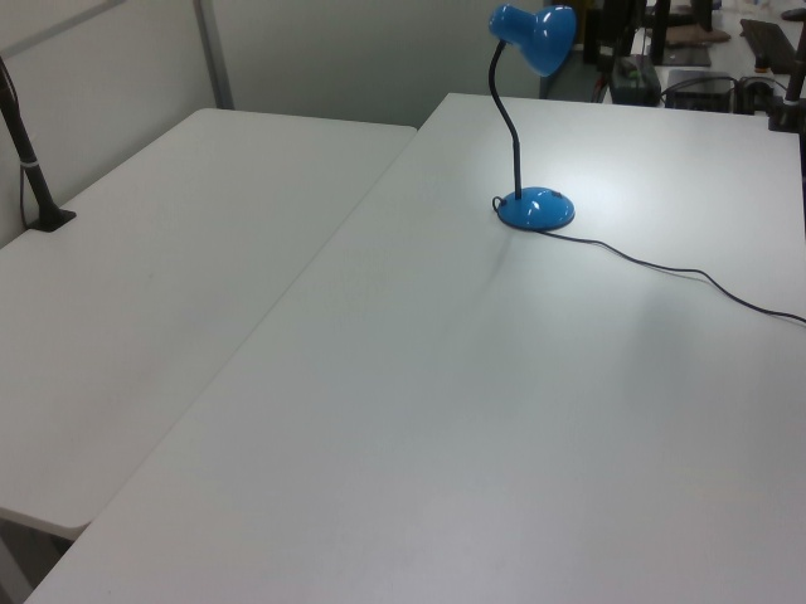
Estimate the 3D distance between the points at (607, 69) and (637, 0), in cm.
9.4
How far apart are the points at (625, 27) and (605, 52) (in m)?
0.04
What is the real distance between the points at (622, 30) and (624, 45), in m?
0.10
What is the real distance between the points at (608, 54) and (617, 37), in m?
0.02
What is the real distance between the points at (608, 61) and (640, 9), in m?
0.09
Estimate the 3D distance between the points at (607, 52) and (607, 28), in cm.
3.1
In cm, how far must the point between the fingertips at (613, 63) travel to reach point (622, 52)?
4.4
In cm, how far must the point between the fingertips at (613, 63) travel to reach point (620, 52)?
4.4
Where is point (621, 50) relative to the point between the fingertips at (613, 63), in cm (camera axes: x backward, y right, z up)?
-2.9, 1.9, 2.7
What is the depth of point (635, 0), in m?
1.02
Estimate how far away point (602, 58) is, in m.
1.04
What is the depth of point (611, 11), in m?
0.99
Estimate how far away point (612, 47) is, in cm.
102.3
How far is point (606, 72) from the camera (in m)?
1.05
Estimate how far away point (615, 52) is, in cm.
103.2
